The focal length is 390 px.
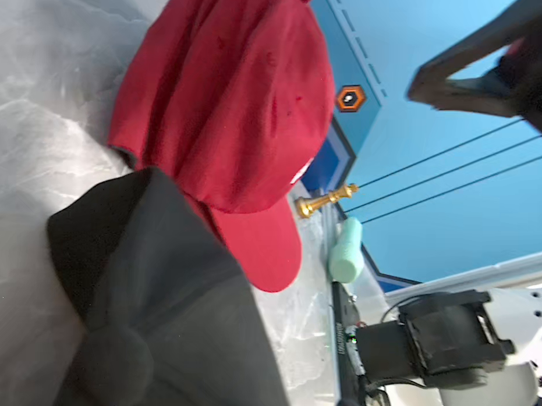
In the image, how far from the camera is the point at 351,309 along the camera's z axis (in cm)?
60.8

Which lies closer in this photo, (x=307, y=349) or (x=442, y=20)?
(x=307, y=349)

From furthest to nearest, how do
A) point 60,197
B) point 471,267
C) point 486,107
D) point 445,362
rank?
point 471,267, point 445,362, point 486,107, point 60,197

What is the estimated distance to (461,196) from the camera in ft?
2.61

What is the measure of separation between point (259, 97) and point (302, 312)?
0.899 feet

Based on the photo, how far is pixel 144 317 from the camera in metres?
0.10

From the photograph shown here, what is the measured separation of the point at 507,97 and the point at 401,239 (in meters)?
0.65

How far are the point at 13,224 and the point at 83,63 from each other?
14.1cm

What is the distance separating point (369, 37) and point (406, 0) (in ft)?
0.19

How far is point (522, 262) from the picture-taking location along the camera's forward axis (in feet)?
2.77

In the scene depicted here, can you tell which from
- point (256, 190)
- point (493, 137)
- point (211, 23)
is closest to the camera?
point (211, 23)

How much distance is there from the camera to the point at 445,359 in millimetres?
473

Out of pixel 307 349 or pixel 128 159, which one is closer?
pixel 128 159

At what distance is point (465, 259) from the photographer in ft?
2.86

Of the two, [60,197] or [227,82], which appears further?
[227,82]

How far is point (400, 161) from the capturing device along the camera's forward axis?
0.76 m

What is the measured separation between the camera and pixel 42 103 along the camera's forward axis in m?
0.20

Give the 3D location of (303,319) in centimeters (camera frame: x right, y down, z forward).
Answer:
(2.9, 12.0, 45.8)

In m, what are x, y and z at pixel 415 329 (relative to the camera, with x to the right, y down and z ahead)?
(0.148, 0.131, 0.501)

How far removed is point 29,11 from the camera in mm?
219

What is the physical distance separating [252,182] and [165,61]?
0.10 meters

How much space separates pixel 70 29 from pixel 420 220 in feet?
2.34

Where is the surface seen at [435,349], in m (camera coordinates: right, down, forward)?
(0.161, 0.144, 0.481)
